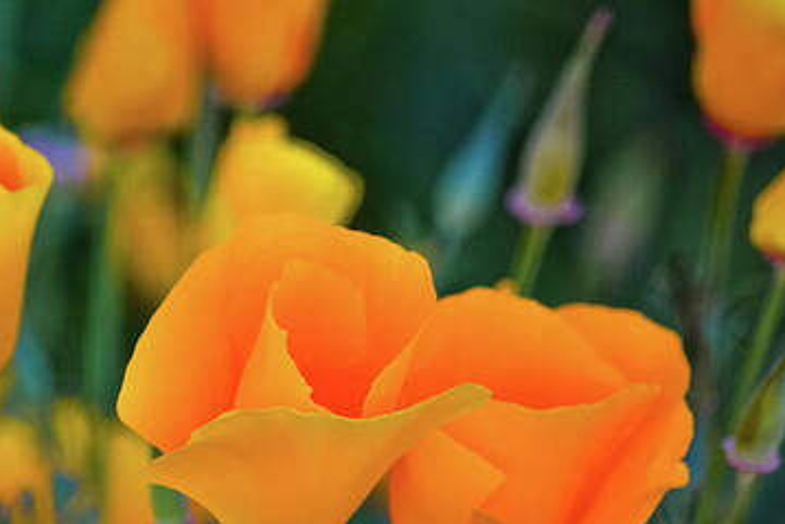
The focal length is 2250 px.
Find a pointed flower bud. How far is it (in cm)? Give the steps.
Location: (560, 141)
Endpoints: (536, 224), (597, 9)
Size in pixels = √((597 - 536)² + (224 - 9)²) = 223 px
True size ≈ 3.8 cm
Depth = focal length · true size / size in pixels = 2250 · 3.8 / 223 = 38.3 cm
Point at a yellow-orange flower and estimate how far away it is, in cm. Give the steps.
Location: (283, 378)
Endpoints: (218, 518), (354, 233)
Size in pixels = √((354 - 218)² + (518 - 233)²) = 316 px
True size ≈ 4.1 cm
Depth = focal length · true size / size in pixels = 2250 · 4.1 / 316 = 29.2 cm
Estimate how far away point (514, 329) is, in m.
0.299
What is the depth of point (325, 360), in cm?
30.5
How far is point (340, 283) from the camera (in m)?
0.295
